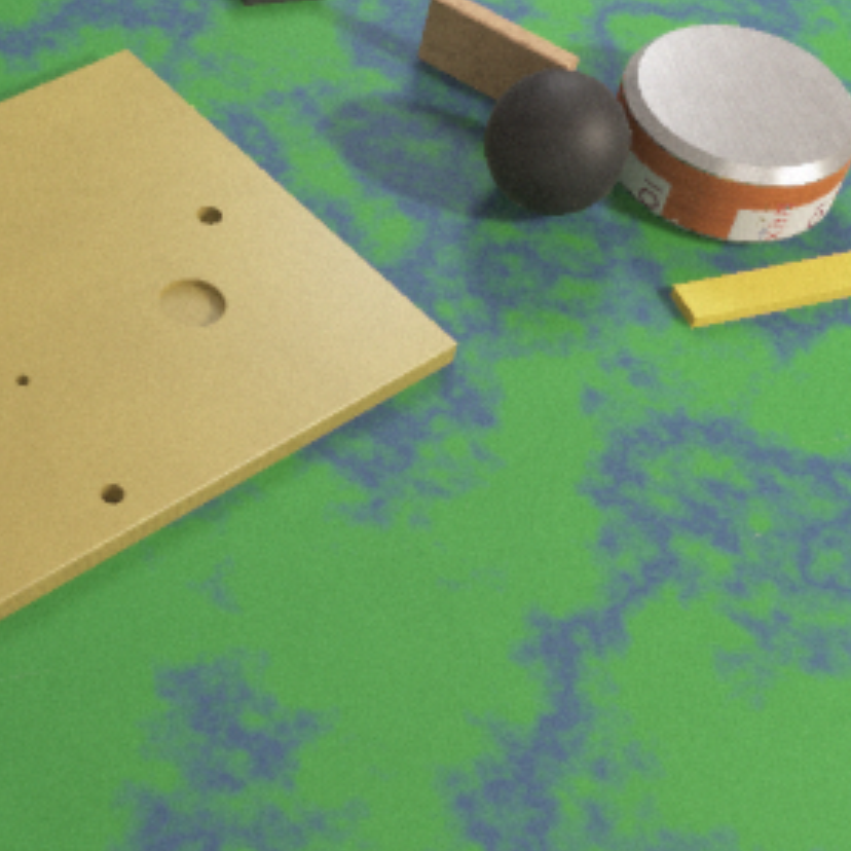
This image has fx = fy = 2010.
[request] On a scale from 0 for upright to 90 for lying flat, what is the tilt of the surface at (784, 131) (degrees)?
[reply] 90
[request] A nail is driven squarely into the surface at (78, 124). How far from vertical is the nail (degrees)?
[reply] 0
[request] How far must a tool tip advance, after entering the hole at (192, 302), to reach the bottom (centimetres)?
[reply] 0.3
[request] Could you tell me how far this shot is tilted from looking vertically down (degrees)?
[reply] 43
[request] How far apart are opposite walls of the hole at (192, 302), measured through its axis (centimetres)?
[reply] 2.2
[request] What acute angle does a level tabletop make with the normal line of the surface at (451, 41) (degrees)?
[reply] 0
